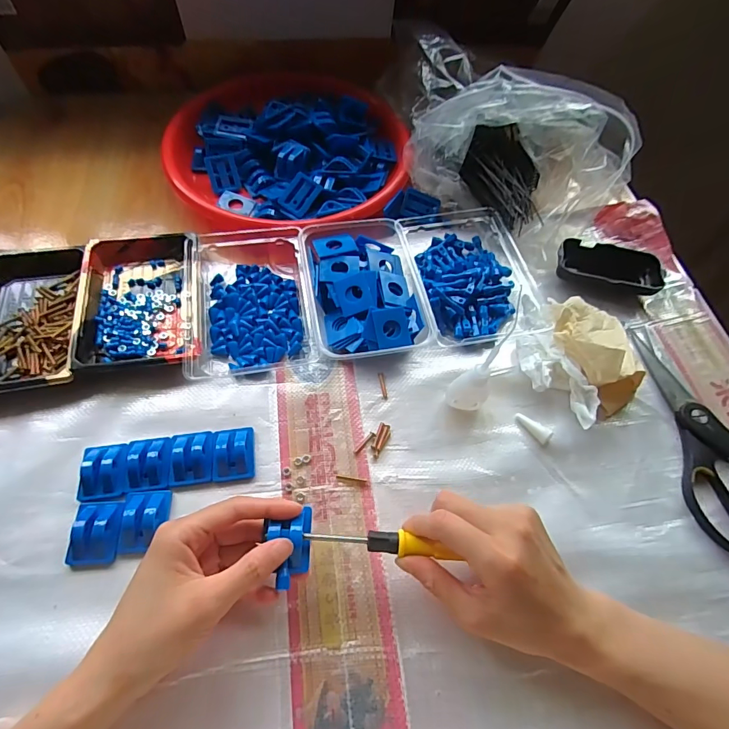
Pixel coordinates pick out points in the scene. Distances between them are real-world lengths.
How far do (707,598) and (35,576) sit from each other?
1.662ft

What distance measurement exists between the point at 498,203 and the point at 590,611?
16.05 inches

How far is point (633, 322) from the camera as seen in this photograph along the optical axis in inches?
18.20

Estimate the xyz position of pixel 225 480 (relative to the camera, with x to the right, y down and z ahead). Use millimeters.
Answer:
(-115, 97, 354)

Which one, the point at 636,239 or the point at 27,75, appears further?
the point at 27,75

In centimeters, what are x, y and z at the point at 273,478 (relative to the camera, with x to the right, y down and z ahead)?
(-7.6, 9.6, 35.7)

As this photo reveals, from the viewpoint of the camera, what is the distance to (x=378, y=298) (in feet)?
1.391

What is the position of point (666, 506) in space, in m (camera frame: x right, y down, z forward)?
(0.255, 0.120, 0.360)

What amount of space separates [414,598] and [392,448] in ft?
0.385

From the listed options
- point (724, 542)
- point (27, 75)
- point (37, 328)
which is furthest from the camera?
point (27, 75)

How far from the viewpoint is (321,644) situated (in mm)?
299

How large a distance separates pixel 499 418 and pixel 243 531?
0.794 feet

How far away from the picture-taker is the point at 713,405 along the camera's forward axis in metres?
0.414

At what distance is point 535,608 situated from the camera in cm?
26.4

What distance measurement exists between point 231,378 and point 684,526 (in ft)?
1.351

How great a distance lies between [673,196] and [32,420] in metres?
1.439

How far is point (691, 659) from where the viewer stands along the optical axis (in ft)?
0.894

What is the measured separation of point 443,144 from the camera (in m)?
0.494

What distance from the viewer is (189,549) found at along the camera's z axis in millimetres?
272

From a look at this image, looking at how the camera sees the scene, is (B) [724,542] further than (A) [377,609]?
Yes

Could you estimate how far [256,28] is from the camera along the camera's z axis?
625mm

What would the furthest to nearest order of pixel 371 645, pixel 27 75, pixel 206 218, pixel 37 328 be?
pixel 27 75
pixel 206 218
pixel 37 328
pixel 371 645
